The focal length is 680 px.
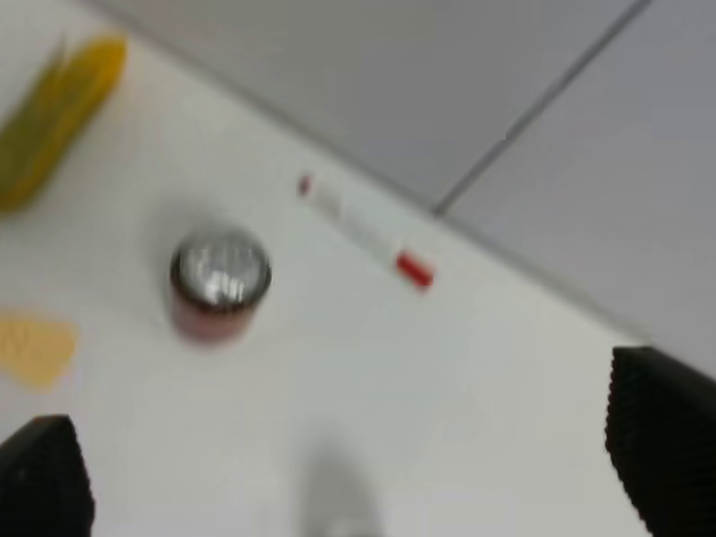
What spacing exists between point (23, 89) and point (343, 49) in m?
0.252

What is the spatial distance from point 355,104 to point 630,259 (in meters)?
0.257

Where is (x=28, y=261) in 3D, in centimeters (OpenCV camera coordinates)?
(-23.4, -0.5, 49.1)

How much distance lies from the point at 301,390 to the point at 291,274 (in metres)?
0.094

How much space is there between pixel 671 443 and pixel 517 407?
488 millimetres

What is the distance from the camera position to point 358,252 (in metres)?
0.576

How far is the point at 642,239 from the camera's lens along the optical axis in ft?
1.753

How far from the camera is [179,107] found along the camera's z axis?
575 millimetres

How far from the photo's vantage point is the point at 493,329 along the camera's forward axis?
0.590m

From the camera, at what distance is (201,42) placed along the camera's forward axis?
22.73 inches

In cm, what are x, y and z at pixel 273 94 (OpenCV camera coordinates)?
(-7.3, -15.0, 59.4)

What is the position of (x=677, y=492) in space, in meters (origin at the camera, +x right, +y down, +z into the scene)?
(0.045, 0.031, 0.096)

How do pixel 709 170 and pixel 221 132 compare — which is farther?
pixel 221 132

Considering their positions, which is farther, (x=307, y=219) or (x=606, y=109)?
(x=307, y=219)

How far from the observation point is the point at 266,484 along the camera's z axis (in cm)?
48.5

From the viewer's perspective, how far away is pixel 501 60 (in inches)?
17.68

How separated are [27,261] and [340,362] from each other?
23.8 centimetres

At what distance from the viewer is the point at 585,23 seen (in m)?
0.403

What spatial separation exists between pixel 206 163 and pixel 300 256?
0.358ft

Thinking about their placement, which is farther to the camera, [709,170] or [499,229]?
[499,229]

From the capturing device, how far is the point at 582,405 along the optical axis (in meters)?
0.588
